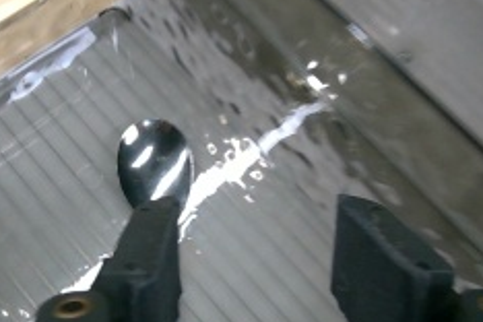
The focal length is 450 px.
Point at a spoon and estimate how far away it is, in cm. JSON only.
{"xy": [155, 162], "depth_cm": 20.9}
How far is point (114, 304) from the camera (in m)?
0.073
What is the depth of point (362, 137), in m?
0.241
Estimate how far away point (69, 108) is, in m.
0.232
